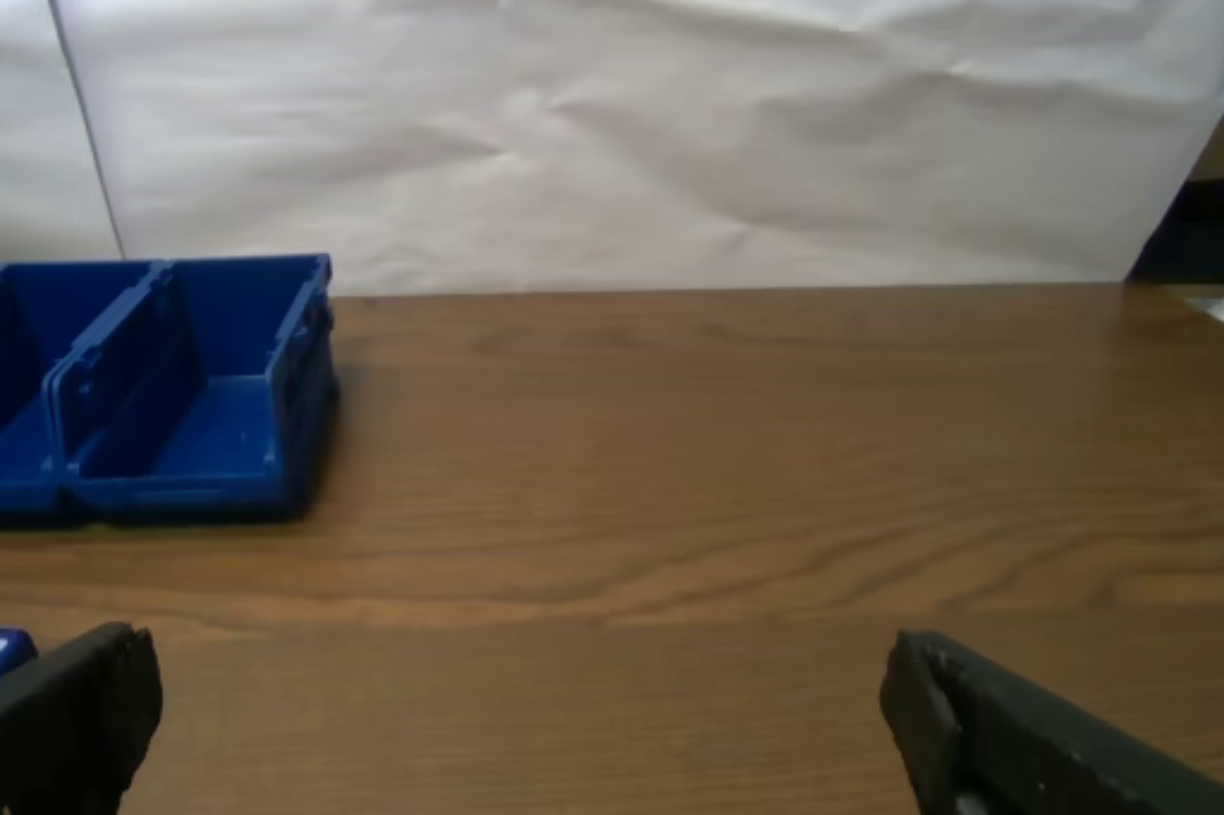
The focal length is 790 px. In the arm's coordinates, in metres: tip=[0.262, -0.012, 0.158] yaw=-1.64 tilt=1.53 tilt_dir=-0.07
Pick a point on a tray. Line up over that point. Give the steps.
Tray: pixel (223, 397)
Where the gripper would land: below the picture
Error right in the picture ≈ -0.195 m
Error up in the picture ≈ 0.334 m
Picture right, in the arm's axes = (cos(yaw), sin(yaw)) = (cos(-1.64), sin(-1.64)) = (-0.069, -0.998)
Picture up, in the arm's axes = (-sin(yaw), cos(yaw)) = (0.998, -0.069)
Move = error right · picture right + error up · picture up = -0.195 · (-0.069, -0.998) + 0.334 · (0.998, -0.069) = (0.347, 0.172) m
Target = tip + move = (0.262, -0.012) + (0.347, 0.172) = (0.609, 0.160) m
Distance to move = √(0.347² + 0.172²) = 0.387 m
Lined up before the move (within 0.02 m)? 0.387 ≥ 0.02, so no
